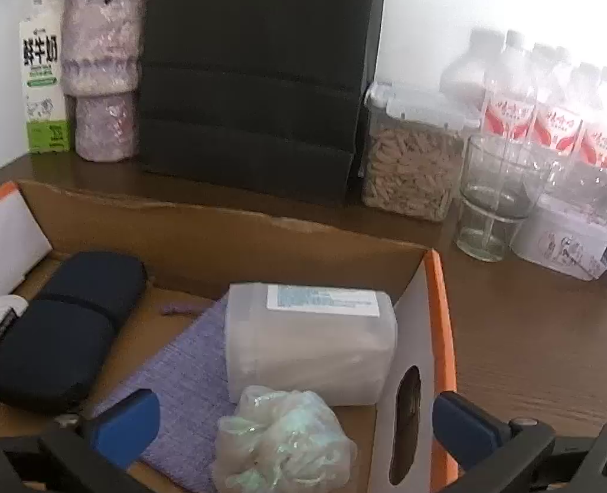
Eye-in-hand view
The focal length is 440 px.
For my depth test, please say which of pixel <390, 41> and pixel <36, 196> is the farther object.
[A] pixel <390, 41> [B] pixel <36, 196>
A
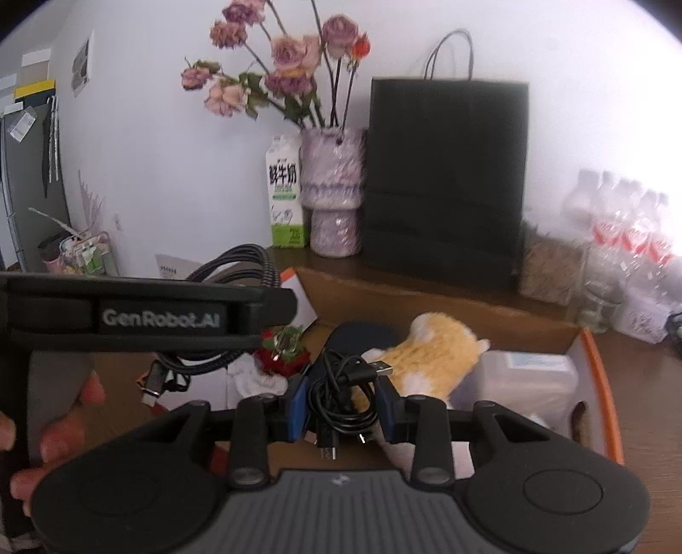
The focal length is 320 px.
For my depth test, please say which of pixel <337, 399> and pixel <476, 326> is the farther object.
[A] pixel <476, 326> [B] pixel <337, 399>
A
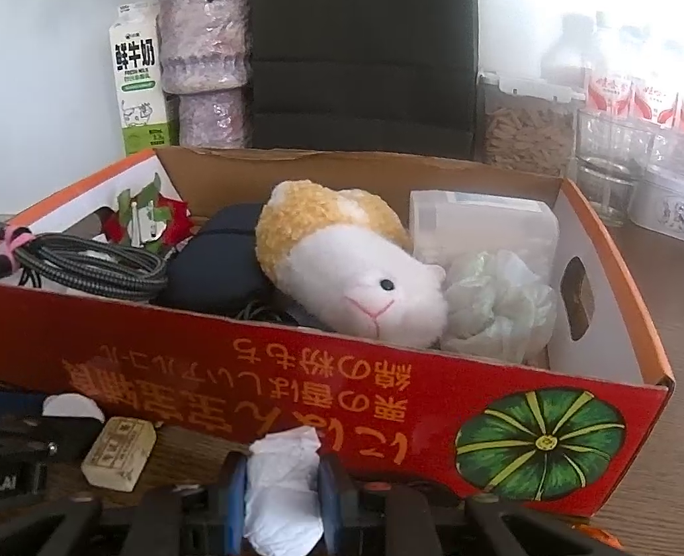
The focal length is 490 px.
For my depth test, please say which of pixel <187, 160> and pixel <243, 282> is the farther object.
[A] pixel <243, 282> [B] pixel <187, 160>
B
